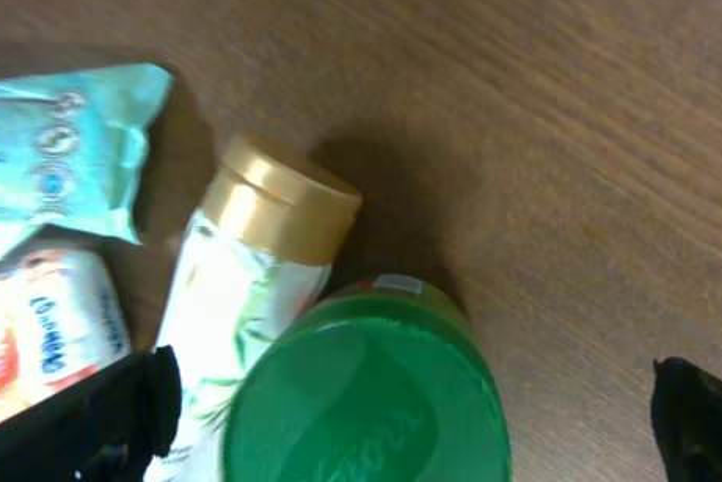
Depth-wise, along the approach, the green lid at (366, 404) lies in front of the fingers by 0.5 inches.
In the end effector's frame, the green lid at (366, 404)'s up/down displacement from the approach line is 0.7 inches down.
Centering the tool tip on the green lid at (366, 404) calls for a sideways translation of 0.3 inches left.
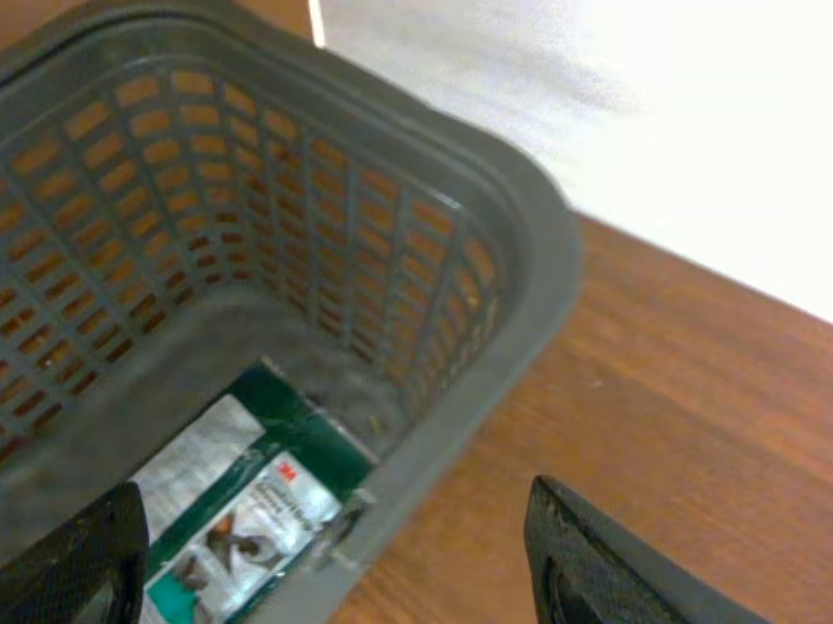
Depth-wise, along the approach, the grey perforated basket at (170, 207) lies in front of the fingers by 13.1 inches.
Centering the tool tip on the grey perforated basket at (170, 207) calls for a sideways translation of 4.9 inches left.
